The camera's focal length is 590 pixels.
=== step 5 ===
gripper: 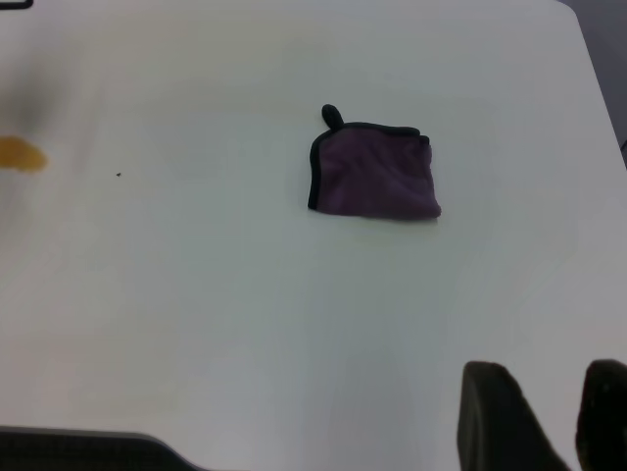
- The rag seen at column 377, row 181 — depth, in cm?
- 57.7 centimetres.
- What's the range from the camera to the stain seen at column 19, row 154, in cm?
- 59.1 centimetres.
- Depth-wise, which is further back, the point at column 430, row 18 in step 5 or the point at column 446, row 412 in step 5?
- The point at column 430, row 18 in step 5.
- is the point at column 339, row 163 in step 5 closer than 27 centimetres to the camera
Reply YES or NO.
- NO.
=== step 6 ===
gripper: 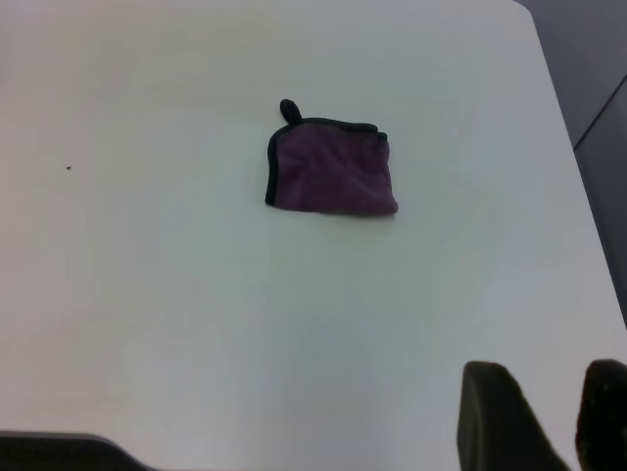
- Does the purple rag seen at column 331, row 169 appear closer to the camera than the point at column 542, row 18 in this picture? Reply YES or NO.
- YES.
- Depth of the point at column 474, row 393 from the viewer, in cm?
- 10.9 centimetres.
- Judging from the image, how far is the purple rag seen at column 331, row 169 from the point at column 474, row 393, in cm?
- 48.1 centimetres.
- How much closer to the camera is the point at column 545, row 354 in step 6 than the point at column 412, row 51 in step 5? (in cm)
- 18.6 centimetres.
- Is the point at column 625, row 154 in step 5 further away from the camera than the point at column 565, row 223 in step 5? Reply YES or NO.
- YES.
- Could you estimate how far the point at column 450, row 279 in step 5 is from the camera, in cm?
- 54.7 centimetres.
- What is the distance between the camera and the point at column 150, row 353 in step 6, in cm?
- 48.2 centimetres.
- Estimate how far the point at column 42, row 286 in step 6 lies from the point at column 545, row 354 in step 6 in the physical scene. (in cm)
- 43.3 centimetres.
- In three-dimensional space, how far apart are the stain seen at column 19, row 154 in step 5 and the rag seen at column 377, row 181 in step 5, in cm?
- 35.2 centimetres.
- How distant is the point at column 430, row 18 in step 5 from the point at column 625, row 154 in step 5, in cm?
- 35.5 centimetres.
